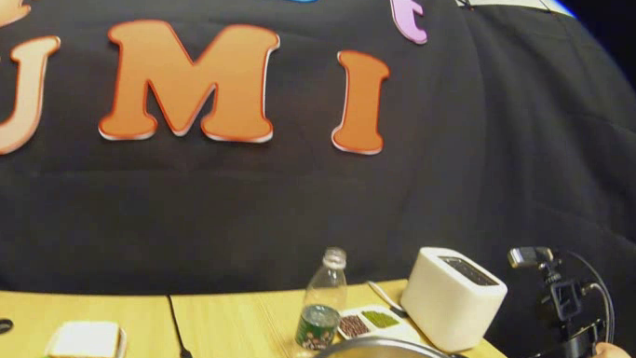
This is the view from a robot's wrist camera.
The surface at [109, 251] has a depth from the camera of four hundred eighty-eight millimetres.
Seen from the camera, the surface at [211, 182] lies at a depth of five hundred sixty-five millimetres.
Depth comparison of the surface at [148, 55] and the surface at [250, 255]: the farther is the surface at [250, 255].
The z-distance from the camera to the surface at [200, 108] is five hundred thirty-five millimetres.
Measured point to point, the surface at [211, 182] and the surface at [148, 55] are three hundred thirty-one millimetres apart.
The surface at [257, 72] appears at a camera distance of five hundred seventy-six millimetres.
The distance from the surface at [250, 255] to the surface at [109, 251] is three hundred eighteen millimetres.
